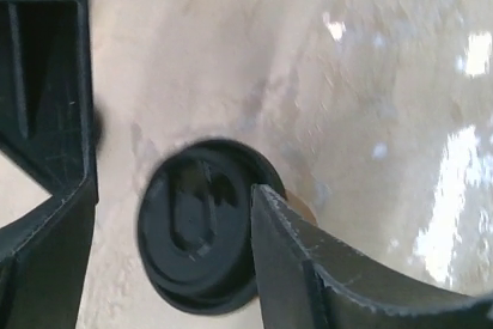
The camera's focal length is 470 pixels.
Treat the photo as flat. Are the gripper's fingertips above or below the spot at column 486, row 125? below
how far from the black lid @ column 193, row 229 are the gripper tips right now 8.4cm
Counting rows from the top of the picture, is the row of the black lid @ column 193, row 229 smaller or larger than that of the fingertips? larger
